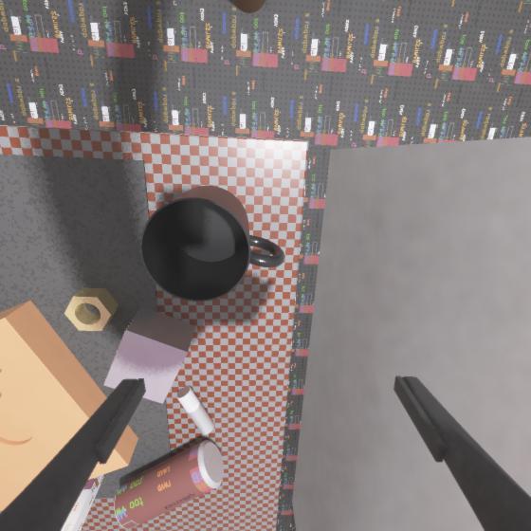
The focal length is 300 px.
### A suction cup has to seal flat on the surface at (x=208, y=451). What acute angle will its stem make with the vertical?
89 degrees

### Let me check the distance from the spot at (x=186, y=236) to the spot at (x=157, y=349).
112 millimeters

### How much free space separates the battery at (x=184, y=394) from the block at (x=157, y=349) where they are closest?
26 millimeters

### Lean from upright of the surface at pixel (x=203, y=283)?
0 degrees

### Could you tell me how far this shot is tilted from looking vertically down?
21 degrees

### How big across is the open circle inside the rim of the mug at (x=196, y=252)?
76 millimeters

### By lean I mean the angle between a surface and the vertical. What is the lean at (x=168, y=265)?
0 degrees

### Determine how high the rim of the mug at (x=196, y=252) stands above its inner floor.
86 millimeters

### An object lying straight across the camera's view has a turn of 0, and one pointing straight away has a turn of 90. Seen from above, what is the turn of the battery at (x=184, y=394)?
67 degrees

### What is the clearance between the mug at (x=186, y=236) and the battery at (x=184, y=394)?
161 millimeters

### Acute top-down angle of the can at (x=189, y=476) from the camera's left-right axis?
31 degrees

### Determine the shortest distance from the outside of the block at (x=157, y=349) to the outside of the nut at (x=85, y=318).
22 millimeters

